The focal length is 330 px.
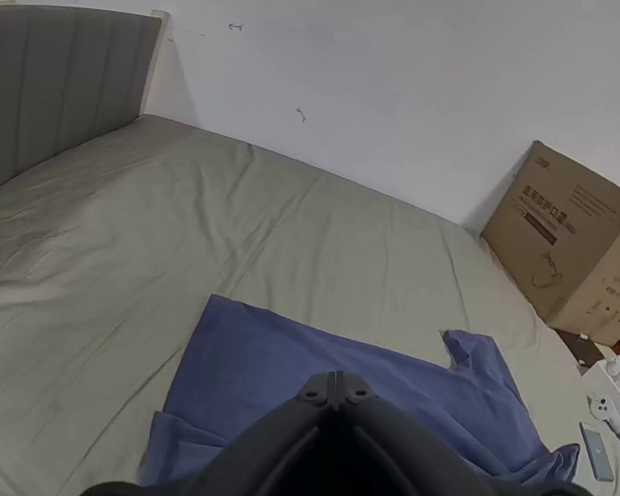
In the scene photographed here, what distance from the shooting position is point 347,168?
120.4cm

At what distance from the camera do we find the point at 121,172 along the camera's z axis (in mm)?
672

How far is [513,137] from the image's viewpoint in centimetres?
110.0

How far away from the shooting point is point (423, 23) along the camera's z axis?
0.90m

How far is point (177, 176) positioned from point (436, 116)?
91.5 centimetres

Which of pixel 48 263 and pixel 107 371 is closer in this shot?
pixel 107 371

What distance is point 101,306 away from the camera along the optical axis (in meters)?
0.38

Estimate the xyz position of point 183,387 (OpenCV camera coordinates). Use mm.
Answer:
(-149, 162, 341)

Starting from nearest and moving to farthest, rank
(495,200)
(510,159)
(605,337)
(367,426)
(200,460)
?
(367,426), (200,460), (605,337), (510,159), (495,200)

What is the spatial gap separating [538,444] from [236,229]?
2.301 feet

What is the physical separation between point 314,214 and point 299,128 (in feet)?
1.49

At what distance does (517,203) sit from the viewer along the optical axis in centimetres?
114.6

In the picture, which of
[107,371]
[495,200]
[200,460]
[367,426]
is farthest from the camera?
[495,200]

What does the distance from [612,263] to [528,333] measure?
0.37 meters

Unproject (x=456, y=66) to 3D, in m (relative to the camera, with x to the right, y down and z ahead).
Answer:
(0.519, -0.655, 0.976)

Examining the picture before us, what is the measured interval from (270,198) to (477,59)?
0.91m

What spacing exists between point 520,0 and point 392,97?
66.1cm

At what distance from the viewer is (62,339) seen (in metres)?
0.32

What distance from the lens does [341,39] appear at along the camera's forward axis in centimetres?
95.4

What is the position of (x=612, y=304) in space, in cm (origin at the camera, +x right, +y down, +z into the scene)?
(102.4, 20.2, 77.9)

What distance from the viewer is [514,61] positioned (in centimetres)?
93.4

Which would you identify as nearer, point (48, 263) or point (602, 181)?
point (48, 263)
